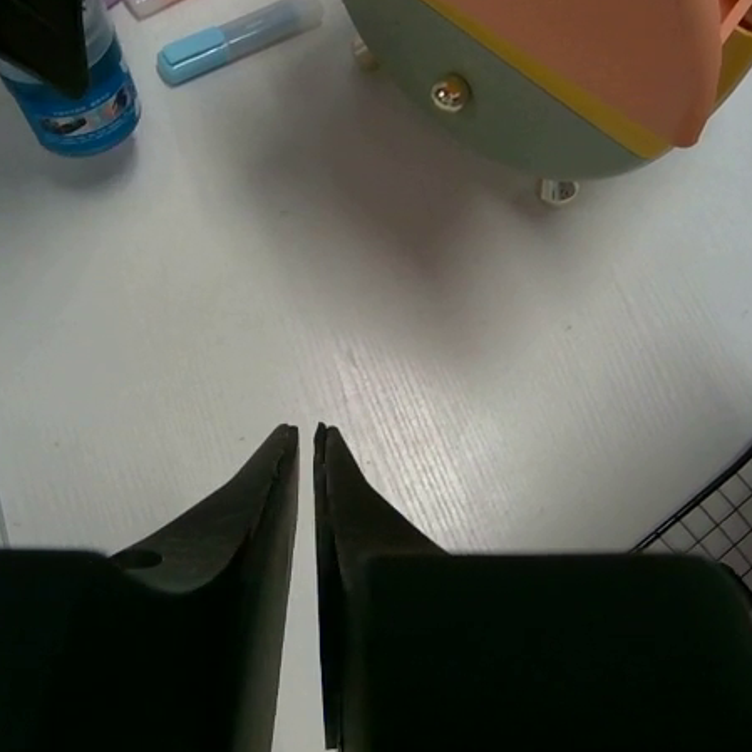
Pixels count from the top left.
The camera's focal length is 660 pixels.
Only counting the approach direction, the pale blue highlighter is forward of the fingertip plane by 0.352 m.
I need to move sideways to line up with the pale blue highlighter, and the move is 0.076 m left.
